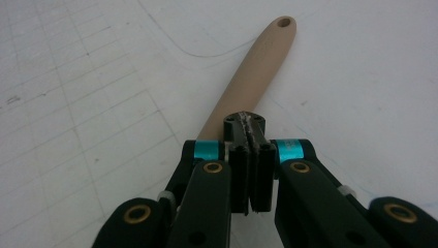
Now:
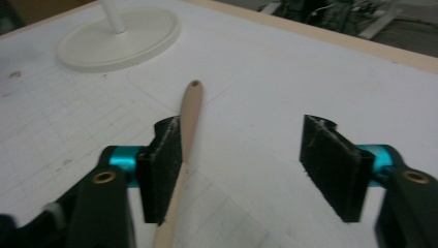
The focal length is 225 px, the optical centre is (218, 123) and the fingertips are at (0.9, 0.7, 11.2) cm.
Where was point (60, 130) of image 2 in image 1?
[19, 50]
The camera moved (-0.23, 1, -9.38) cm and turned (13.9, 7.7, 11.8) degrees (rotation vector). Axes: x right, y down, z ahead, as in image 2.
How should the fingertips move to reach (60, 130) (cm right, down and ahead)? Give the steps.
Match in image 1: (19, 50)
Lens distortion: small
With the camera's turn undone = (19, 50) rotated by (-13.9, -7.7, -11.8) degrees = (-42, 150)
Parallax in x = -42 - 60 = -102 px
Pixels from centre = -42 - 218 = -260 px
Depth = (focal length · move right - pixels from centre · move ahead) / parallax = (225 · (-0.23) - (-260) · (-9.38)) / (-102) = (-51.75 - 2438.8) / (-102) = -2490.55 / (-102) = 24.4 cm
Right of the camera ≈ -17.3 cm
Down from the camera ≈ 0.8 cm
Offset = (right, down, depth) - fingertips = (-17.3, 0.8, 24.4) - (0.9, 0.7, 11.2) = (-18.2, 0.1, 13.2) cm
Between the fingers? no
